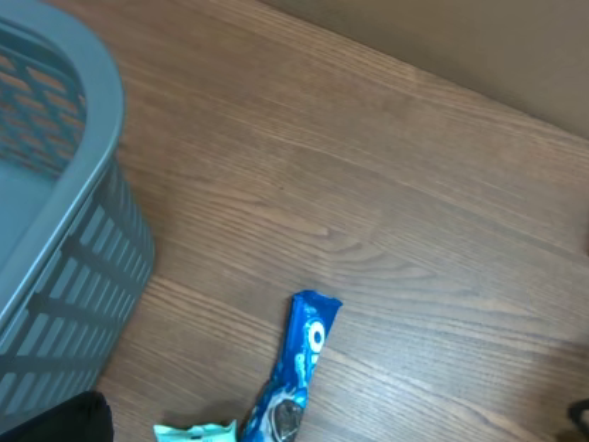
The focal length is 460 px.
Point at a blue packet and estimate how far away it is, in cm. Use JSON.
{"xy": [271, 429], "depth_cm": 42.9}
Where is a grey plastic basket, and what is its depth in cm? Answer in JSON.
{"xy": [23, 241], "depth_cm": 21.5}
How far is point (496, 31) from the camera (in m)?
0.524
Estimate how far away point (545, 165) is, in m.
0.586
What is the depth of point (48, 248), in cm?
21.8
